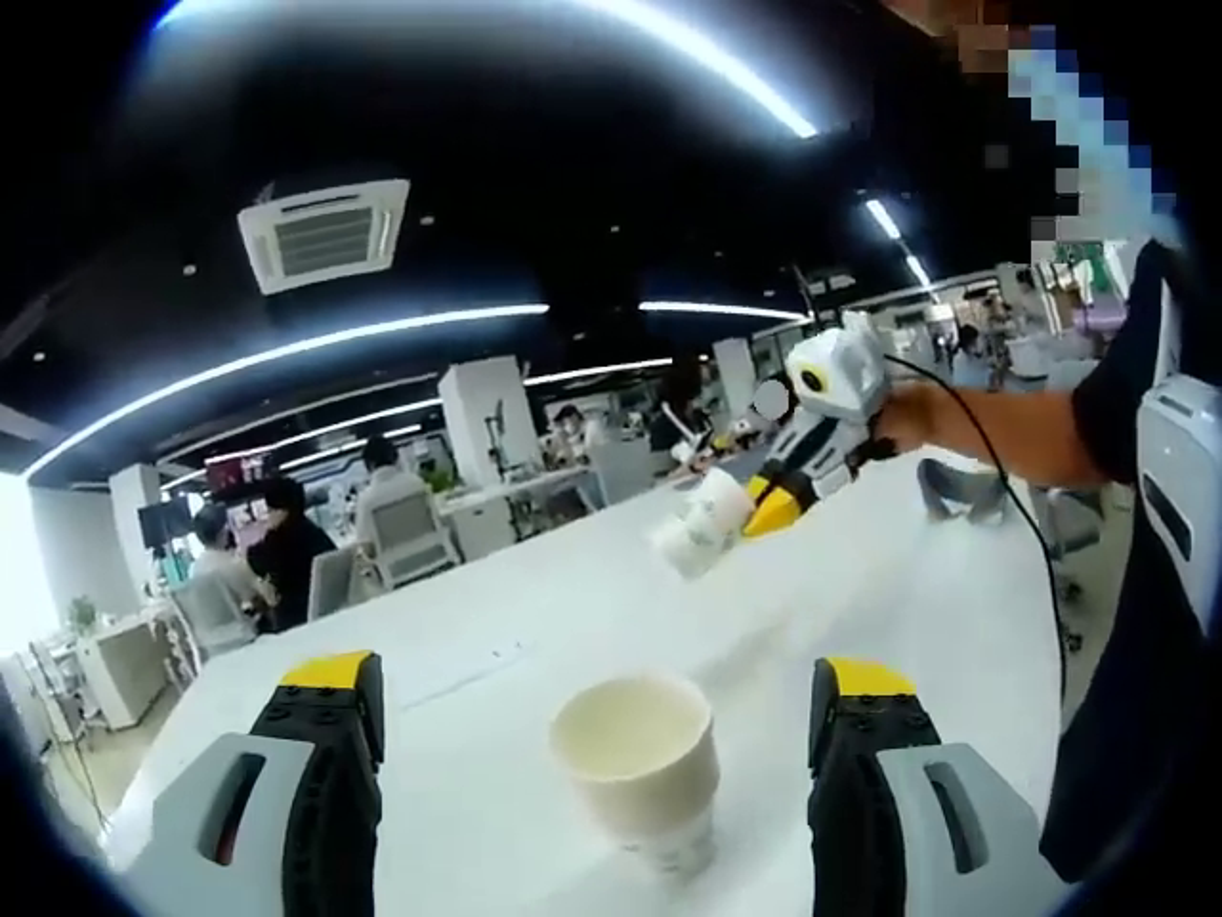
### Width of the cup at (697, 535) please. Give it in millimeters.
52 mm

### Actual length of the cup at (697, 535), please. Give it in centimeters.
8.7 cm

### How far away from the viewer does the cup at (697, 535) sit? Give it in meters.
0.314 m

